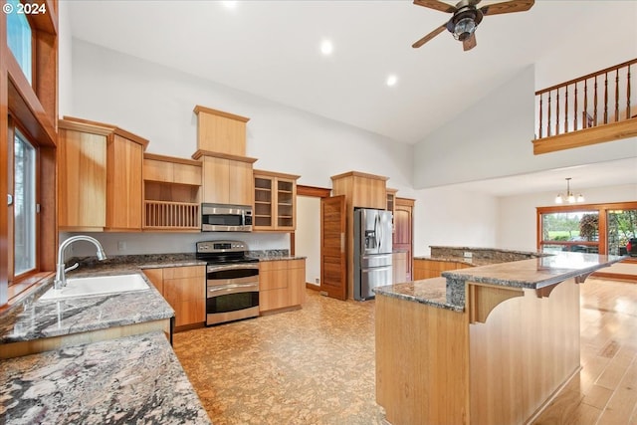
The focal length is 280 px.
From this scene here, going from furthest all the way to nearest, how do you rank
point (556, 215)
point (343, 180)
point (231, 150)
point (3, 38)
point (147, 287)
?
1. point (556, 215)
2. point (343, 180)
3. point (231, 150)
4. point (147, 287)
5. point (3, 38)

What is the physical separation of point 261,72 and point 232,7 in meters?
1.05

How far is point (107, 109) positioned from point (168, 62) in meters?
1.03

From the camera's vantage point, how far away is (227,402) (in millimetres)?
2104

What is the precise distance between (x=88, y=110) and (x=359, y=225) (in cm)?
422

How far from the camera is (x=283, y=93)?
15.6ft

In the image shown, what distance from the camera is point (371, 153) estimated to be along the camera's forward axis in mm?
6371

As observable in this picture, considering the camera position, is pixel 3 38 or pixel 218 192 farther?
pixel 218 192

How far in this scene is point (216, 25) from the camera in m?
3.44

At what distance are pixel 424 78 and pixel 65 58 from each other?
4911mm

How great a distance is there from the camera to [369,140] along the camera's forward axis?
6.34m

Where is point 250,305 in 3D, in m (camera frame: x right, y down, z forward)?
(-0.96, 1.30, 3.98)

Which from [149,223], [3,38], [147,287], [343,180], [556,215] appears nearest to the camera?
[3,38]

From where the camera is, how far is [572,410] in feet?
6.63

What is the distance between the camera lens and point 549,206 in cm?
839

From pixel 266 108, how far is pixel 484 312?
4.44 metres

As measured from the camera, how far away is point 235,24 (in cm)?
346

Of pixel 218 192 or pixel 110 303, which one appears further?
pixel 218 192

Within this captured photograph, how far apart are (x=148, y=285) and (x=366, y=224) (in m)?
3.84

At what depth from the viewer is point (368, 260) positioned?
5.25 meters

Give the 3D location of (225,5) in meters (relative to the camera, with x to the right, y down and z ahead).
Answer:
(-1.06, -2.35, 3.22)

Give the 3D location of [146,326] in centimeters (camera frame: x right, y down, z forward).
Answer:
(-79, 52, 130)

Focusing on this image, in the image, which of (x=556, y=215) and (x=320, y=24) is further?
(x=556, y=215)
